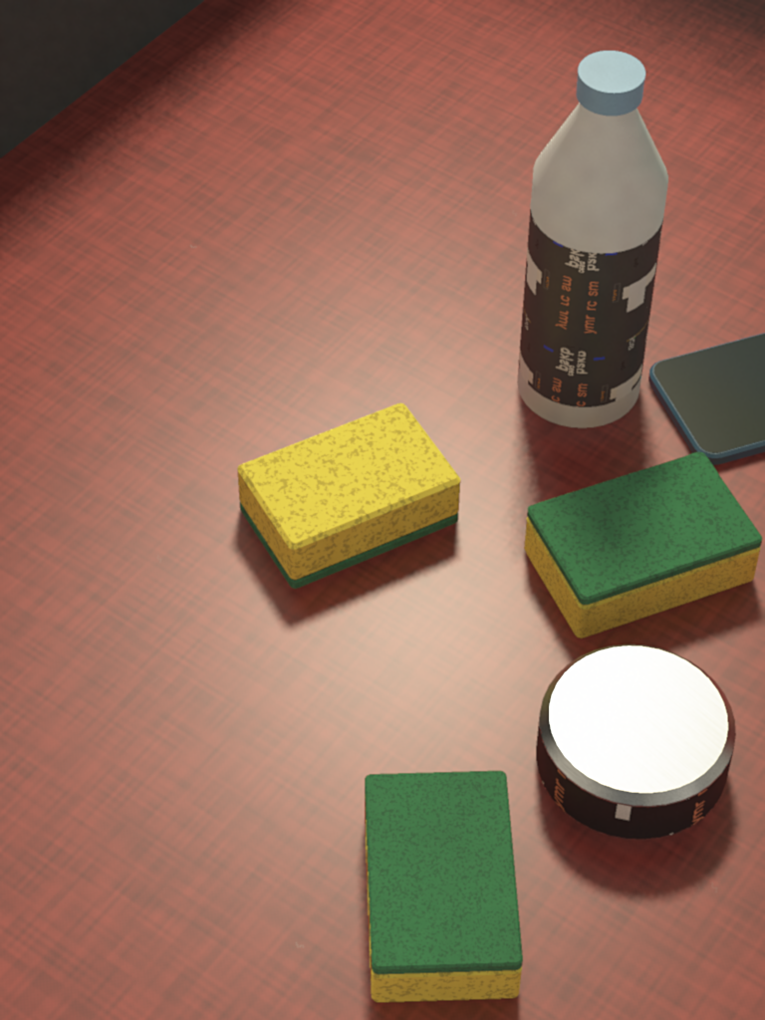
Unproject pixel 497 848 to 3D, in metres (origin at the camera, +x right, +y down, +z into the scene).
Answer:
(0.048, 0.140, 0.910)

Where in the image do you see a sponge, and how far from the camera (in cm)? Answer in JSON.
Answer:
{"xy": [641, 544], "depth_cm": 101.6}

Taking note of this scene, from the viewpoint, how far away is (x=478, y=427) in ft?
3.628

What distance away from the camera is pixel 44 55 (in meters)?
1.229

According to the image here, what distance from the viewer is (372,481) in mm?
1039

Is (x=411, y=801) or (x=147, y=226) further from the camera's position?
(x=147, y=226)

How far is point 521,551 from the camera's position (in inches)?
41.47

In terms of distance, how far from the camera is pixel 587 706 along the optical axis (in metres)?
0.951

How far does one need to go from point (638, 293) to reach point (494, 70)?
298 millimetres

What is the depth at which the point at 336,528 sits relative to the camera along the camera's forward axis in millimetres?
1021

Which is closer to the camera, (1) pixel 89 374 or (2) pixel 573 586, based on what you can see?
(2) pixel 573 586

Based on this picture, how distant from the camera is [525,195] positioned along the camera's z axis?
1.221 meters

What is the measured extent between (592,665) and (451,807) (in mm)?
95

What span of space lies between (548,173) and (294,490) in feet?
0.621

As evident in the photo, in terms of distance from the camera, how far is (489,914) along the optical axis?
35.02 inches

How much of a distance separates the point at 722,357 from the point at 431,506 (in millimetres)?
190

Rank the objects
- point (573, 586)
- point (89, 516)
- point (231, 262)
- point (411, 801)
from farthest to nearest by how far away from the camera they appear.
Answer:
1. point (231, 262)
2. point (89, 516)
3. point (573, 586)
4. point (411, 801)

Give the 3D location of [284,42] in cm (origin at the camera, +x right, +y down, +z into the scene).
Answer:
(-5.9, -28.0, 131.0)
